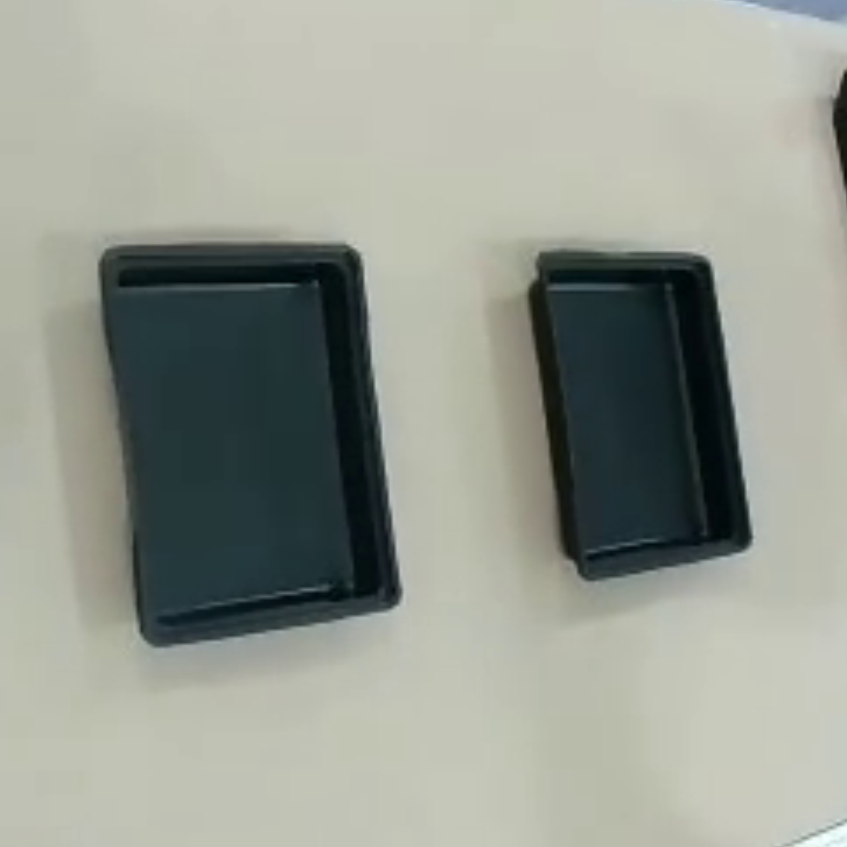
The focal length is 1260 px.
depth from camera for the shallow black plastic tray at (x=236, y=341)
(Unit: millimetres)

637mm

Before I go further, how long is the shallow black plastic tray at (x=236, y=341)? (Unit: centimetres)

18.8cm

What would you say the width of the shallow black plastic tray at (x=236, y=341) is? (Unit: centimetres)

12.8cm

